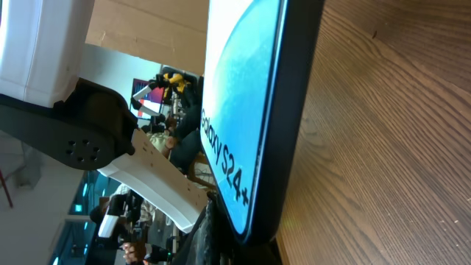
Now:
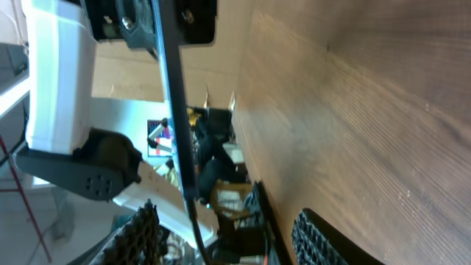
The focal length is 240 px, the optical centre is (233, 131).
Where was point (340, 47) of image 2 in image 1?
[392, 35]
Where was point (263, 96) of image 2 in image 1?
hidden
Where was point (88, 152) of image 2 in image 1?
[73, 109]
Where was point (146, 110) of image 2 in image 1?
[133, 67]
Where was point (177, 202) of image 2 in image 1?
[171, 181]
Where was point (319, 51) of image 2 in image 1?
[360, 35]
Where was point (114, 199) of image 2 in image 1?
[98, 170]
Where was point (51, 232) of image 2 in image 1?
[15, 177]
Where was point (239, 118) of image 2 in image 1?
hidden
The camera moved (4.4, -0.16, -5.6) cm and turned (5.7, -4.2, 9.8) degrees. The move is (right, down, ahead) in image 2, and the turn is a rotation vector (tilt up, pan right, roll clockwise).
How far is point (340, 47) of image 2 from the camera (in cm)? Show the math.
Same point in image 1: (392, 35)
Lens distortion: small
Without the rotation = (392, 35) rotated by (-5.7, 4.2, -9.8) degrees = (394, 31)
Parallax in x = 394 - 340 = 54 px
Pixels from centre = 394 - 233 = 161 px
Depth = (focal length × move right - pixels from centre × move ahead) / parallax = (240 × 4.4 - 161 × (-5.6)) / 54 = (1056 - (-901.6)) / 54 = 1957.6 / 54 = 36.3 cm
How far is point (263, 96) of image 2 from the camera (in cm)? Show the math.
Same point in image 1: hidden, so can't triangulate
Depth by eye ≈ 65.6 cm
